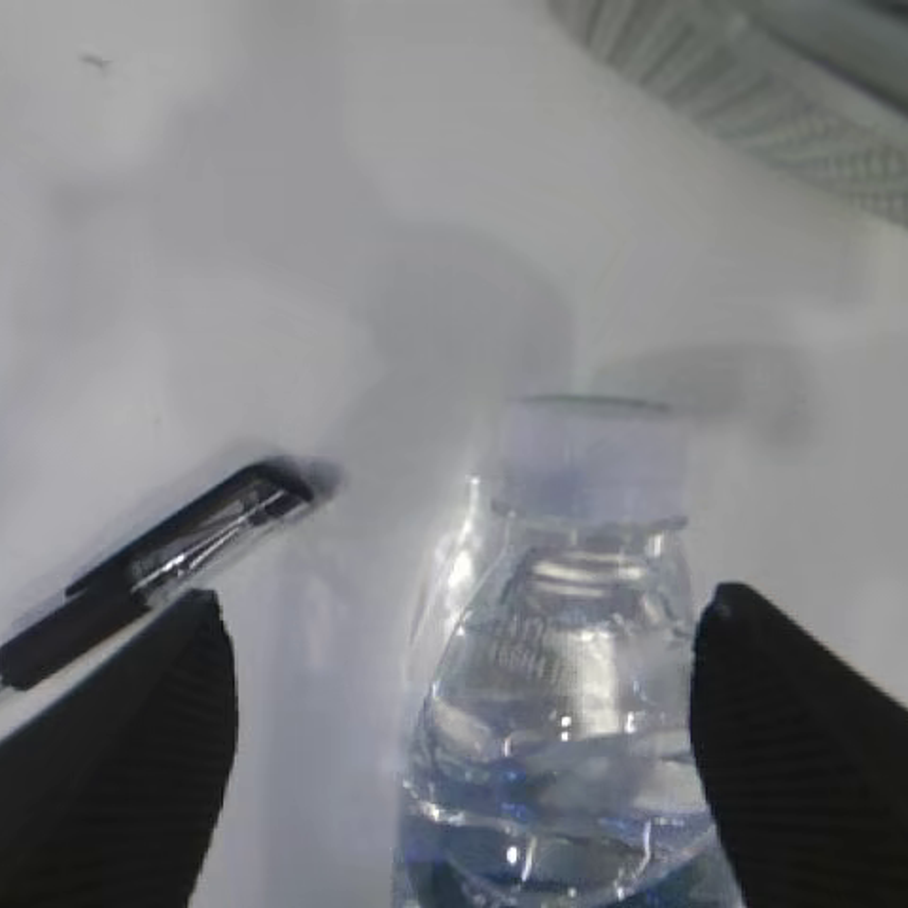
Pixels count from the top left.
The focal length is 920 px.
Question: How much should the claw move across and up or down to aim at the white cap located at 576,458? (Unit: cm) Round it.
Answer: 2 cm right; 1 cm up

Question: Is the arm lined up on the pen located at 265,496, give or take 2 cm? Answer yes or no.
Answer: no

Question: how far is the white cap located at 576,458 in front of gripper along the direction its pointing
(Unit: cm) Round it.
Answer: 3 cm

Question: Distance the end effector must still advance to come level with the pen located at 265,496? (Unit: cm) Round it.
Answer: 6 cm

